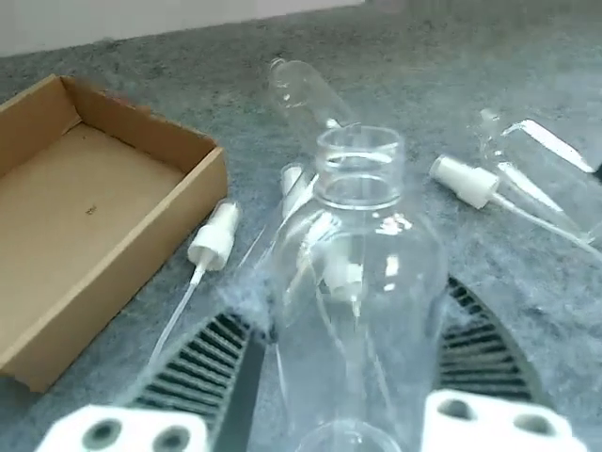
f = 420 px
**please estimate depth for the cardboard box at column 95, row 217
Measure in cm. Number only.**
27.4

**which is deeper the surface at column 457, row 127 or the surface at column 32, row 282**
surface at column 457, row 127

**quick q: the surface at column 414, row 28 under 20 centimetres from the cam? (Y/N)**
N.

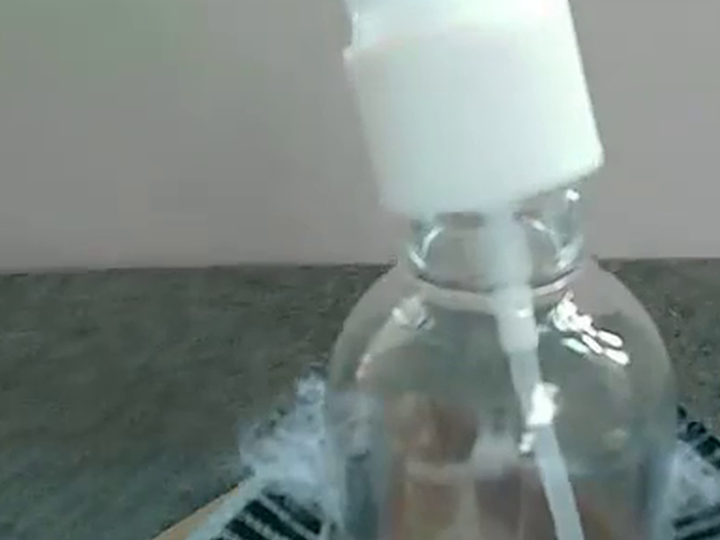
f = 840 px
**please estimate depth for the surface at column 353, row 179
Measure in cm. Number only.**
36.5

**which is deeper the surface at column 293, row 505 or the surface at column 608, row 141**
surface at column 608, row 141

**quick q: the surface at column 231, row 137 under 70 centimetres from the cam? (Y/N)**
Y.

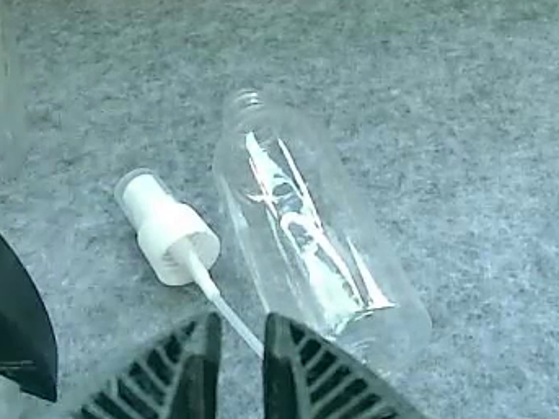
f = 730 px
**please estimate depth for the surface at column 51, row 349
Measure in cm. Number only.**
19.2

**which is deeper the surface at column 225, row 41 or the surface at column 437, row 229**
surface at column 225, row 41

**quick q: the surface at column 98, row 305 under 52 centimetres from the cam? (Y/N)**
Y.

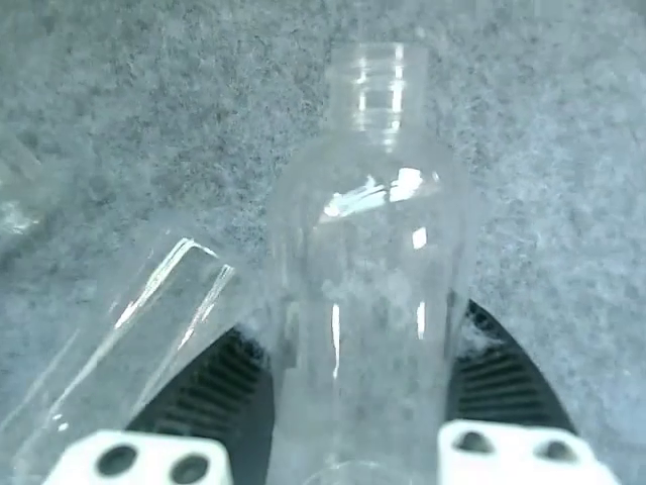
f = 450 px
**please estimate depth for the surface at column 492, row 446
Measure in cm. Number only.**
7.5

**quick q: the surface at column 107, row 386 under 10 centimetres from the cam? (Y/N)**
N.

